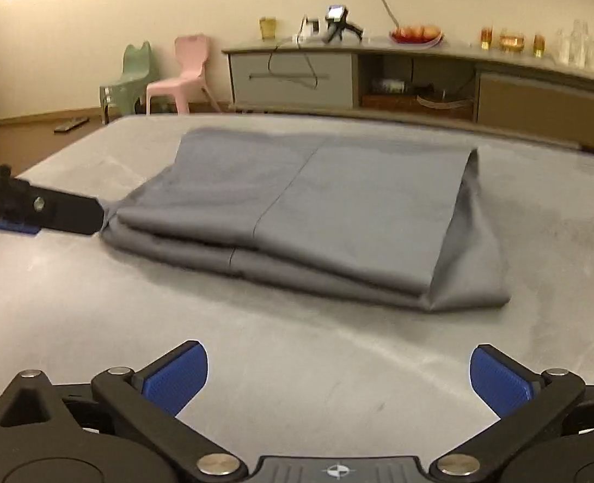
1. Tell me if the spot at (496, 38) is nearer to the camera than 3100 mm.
Yes.
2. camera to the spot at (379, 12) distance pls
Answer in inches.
64.6 in.
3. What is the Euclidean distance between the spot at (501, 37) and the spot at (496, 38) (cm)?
3.9 cm.
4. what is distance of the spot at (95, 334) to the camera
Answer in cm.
25.4 cm.
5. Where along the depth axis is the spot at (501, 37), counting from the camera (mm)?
1420 mm.
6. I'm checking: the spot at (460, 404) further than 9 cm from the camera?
Yes.
